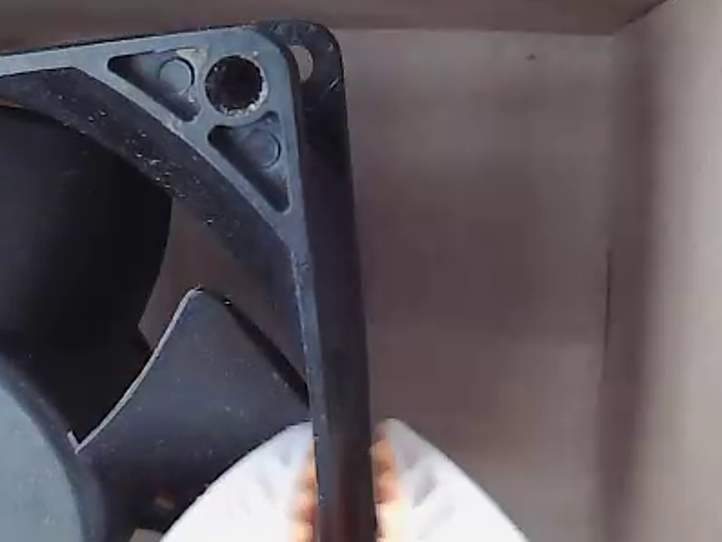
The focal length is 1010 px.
From this vantage point, how far off is the point at x=582, y=457? A rough figure will do.
Answer:
Close to 179 mm.
Let me know the depth of the point at x=479, y=219. A rough figure will do.
Answer:
Somewhere near 176 mm.
Which of the two, the point at x=510, y=171 or the point at x=291, y=530, is further from the camera?
Answer:
Looks like the point at x=510, y=171.
I want to know how far the point at x=588, y=284 is from the camera. A rough figure will do.
Answer:
Maybe 175 mm.
Need depth of the point at x=530, y=411 from the camera. A rough figure will do.
Answer:
179 mm, roughly.
what is distance of the point at x=597, y=40 to the camera
A rough figure will do.
Answer:
170 mm.
